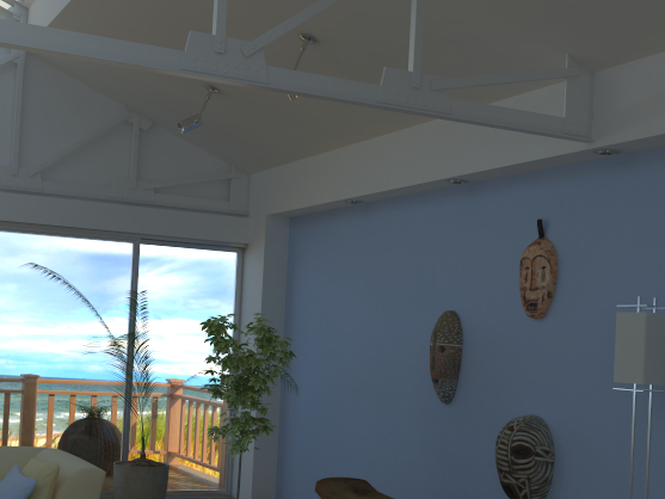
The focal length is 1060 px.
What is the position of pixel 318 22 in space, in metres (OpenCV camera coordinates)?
(-0.08, -1.16, 5.52)

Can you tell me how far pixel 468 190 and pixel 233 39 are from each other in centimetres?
234

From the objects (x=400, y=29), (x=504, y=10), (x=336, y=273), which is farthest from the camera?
(x=336, y=273)

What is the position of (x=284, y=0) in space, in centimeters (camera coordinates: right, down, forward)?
(-24, -125, 543)

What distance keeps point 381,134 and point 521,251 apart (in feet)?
4.61

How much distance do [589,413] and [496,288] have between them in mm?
992

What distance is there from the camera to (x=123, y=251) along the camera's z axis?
792 centimetres

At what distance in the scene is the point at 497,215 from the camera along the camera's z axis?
229 inches

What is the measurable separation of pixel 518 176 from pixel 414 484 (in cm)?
196

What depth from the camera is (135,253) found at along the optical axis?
313 inches

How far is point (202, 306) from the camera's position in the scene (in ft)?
27.1

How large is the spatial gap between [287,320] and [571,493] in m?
3.40

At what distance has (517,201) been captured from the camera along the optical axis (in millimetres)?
5677

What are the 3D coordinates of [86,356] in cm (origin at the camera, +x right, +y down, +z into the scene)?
(-182, 79, 775)

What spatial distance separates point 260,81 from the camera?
13.6 ft

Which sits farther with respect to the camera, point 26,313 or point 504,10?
point 26,313

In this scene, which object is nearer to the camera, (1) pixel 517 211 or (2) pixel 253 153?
(1) pixel 517 211

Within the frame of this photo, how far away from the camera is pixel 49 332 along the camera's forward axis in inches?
300

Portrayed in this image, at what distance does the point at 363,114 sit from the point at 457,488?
2272 millimetres

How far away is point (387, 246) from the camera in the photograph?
22.4 feet

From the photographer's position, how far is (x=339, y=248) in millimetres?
7410

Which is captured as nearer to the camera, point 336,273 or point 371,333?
point 371,333

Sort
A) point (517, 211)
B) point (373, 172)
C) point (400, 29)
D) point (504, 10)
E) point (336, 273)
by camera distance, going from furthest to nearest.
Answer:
point (336, 273) > point (373, 172) > point (517, 211) > point (400, 29) > point (504, 10)
